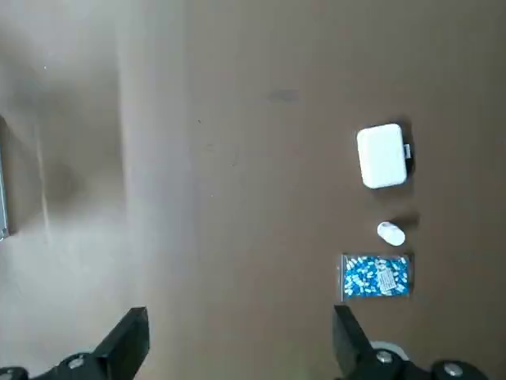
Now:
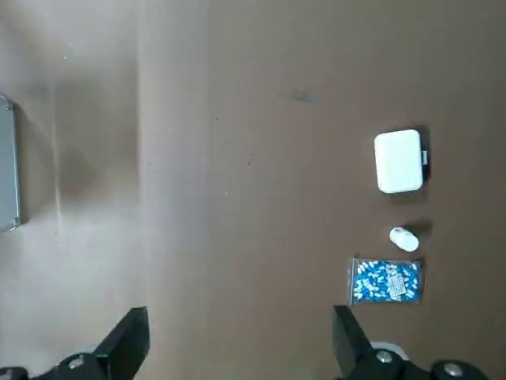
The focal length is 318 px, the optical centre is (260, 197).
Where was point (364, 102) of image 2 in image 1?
[345, 99]
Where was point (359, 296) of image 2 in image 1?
[350, 292]
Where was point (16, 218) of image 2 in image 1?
[4, 229]
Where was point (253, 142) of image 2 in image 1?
[236, 143]
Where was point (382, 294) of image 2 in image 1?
[373, 289]
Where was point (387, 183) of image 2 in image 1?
[372, 178]
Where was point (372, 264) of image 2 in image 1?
[361, 259]
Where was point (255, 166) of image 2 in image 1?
[240, 167]
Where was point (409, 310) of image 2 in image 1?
[400, 304]
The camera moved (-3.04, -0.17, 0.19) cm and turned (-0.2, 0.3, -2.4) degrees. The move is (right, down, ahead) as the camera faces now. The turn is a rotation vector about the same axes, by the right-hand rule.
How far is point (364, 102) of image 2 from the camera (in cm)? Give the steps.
In image 1: (345, 99)
Lens distortion: small
With the camera's turn undone = (345, 99) rotated by (0.2, -0.3, 2.4) degrees = (347, 102)
Shift in x = 347 − 364 = -17 px
Pixels from centre = 347 − 260 = 87 px
Depth = (focal length × move right − pixels from centre × move ahead) ÷ shift = (318 × (-3.04) − 87 × 0.19) ÷ (-17) = (-966.72 − 16.53) ÷ (-17) = -983.25 ÷ (-17) = 57.8 cm
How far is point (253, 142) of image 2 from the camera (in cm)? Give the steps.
In image 1: (236, 143)
Lens distortion: small
With the camera's turn undone = (236, 143) rotated by (0.2, -0.3, 2.4) degrees = (237, 141)
Shift in x = 237 − 253 = -16 px
Pixels from centre = 237 − 260 = -23 px
Depth = (focal length × move right − pixels from centre × move ahead) ÷ shift = (318 × (-3.04) − (-23) × 0.19) ÷ (-16) = (-966.72 − (-4.37)) ÷ (-16) = -962.35 ÷ (-16) = 60.1 cm
